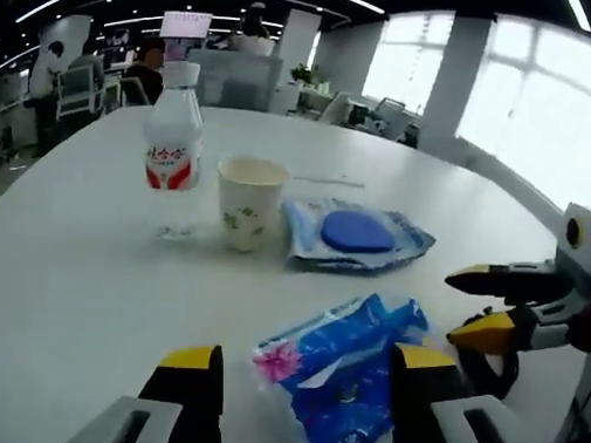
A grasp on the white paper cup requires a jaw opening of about 6.1 cm.
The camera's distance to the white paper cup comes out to 26.1 cm.
